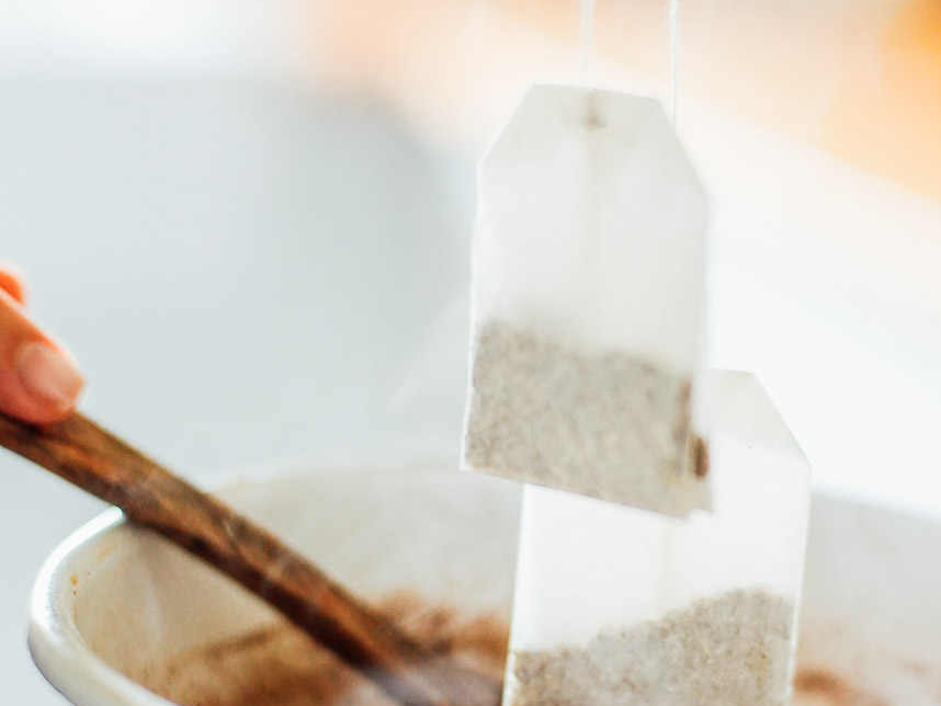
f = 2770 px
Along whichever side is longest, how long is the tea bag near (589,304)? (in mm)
about 64 mm
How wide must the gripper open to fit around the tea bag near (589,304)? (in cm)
about 3.6 cm
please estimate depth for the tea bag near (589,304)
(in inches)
about 17.1 in
